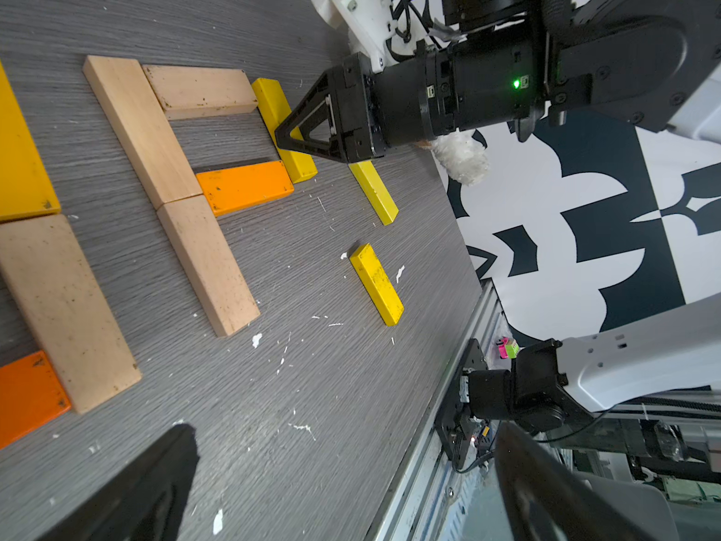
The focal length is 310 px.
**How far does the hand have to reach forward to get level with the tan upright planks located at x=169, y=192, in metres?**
0.137 metres.

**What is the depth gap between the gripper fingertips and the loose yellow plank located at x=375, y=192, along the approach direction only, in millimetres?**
331 millimetres.

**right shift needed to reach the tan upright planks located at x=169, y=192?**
No.

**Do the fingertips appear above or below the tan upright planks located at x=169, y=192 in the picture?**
Below.

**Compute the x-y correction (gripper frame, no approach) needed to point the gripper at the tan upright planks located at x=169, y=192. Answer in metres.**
Left by 0.108 metres and up by 0.038 metres.

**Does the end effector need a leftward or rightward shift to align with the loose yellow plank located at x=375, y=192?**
Right.

